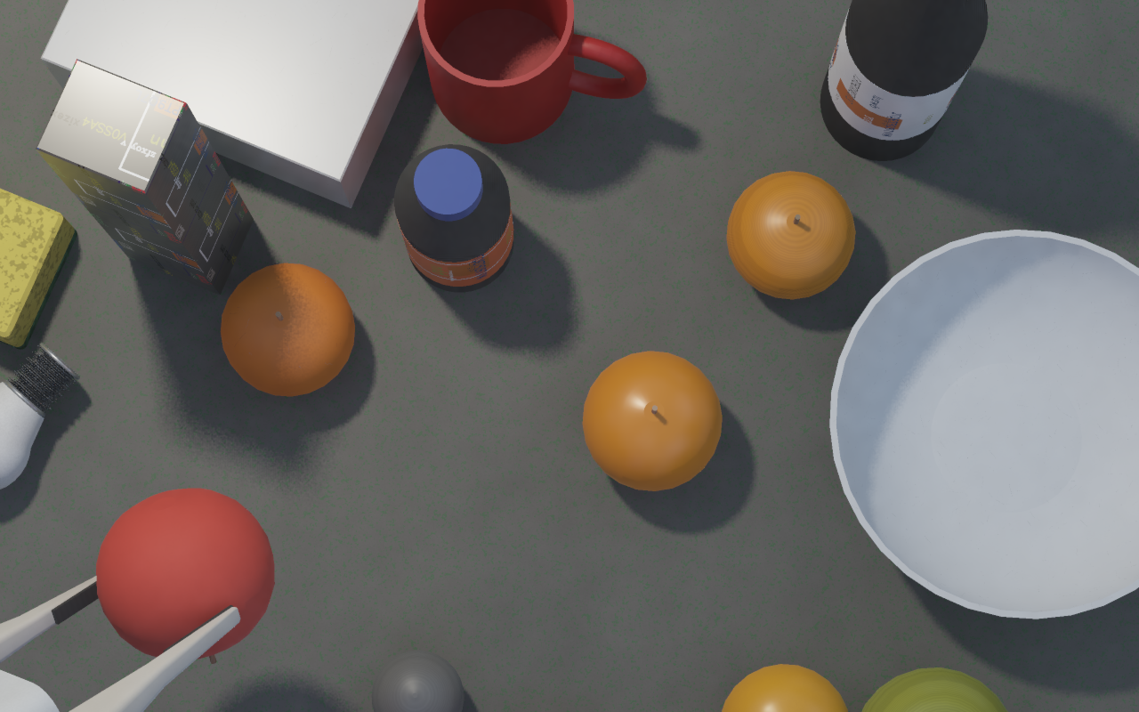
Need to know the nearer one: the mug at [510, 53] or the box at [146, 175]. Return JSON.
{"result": "box"}
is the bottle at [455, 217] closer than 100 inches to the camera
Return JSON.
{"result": true}
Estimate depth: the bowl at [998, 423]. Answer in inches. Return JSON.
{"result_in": 46.4}
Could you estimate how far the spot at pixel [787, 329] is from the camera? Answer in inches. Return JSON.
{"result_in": 46.9}
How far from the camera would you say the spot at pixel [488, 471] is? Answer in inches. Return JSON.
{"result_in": 46.4}
